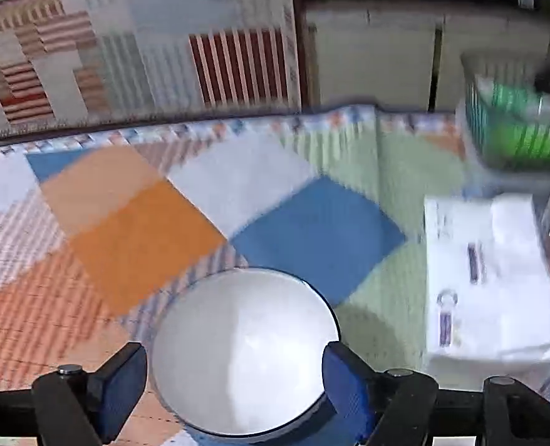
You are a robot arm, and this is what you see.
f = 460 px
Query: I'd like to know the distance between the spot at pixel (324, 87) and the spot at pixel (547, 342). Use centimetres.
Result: Approximately 110.6 centimetres.
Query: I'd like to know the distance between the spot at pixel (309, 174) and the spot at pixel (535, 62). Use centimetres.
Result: Approximately 25.8 centimetres.
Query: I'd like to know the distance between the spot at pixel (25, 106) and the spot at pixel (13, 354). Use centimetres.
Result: Approximately 126.2 centimetres.
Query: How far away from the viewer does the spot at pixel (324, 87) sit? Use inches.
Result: Approximately 49.4 inches.
